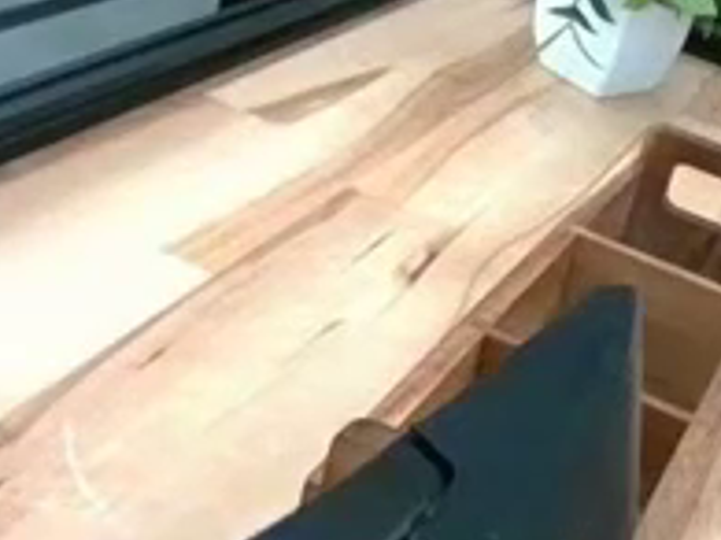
What depth would a depth sensor at the camera report for the surface at column 131, row 497? About 344 millimeters from the camera.
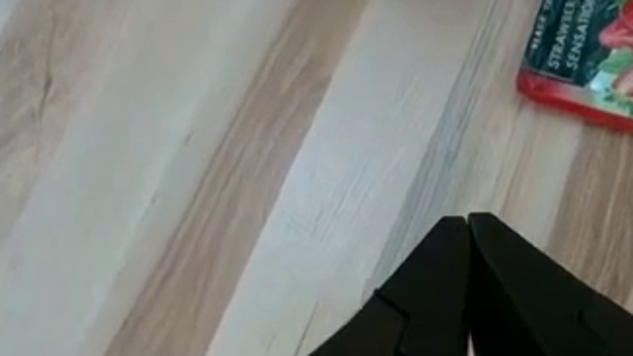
What depth would a depth sensor at the camera report for the surface at column 178, row 187? About 248 millimeters from the camera.
